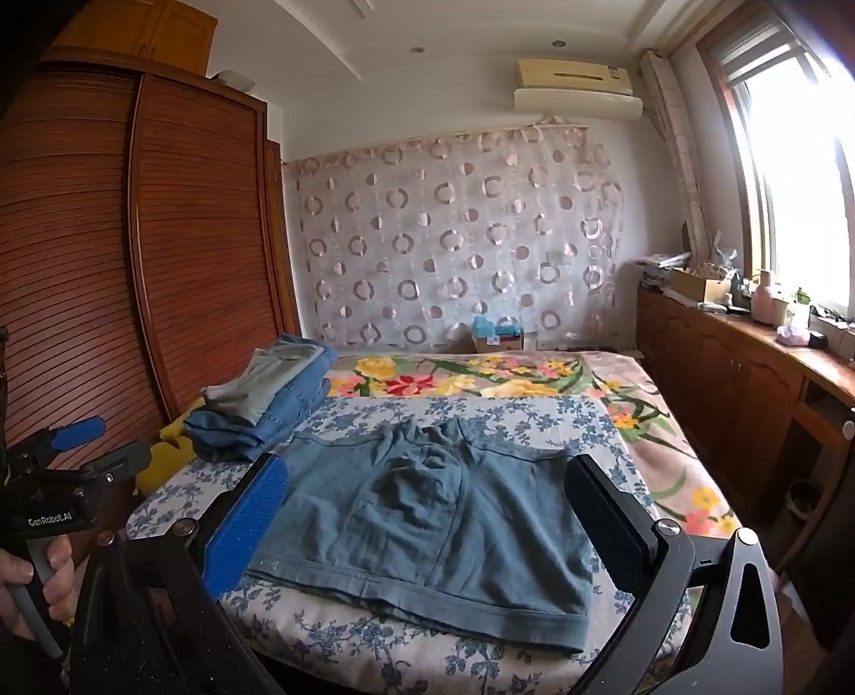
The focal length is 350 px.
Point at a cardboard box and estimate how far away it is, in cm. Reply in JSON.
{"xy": [506, 341], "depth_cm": 198.5}
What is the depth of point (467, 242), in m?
2.043
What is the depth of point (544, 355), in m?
1.499
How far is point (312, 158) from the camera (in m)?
2.033
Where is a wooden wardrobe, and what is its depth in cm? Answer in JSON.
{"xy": [147, 271], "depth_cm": 71.1}
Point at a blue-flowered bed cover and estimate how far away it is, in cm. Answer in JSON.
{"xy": [346, 645], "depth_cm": 14.3}
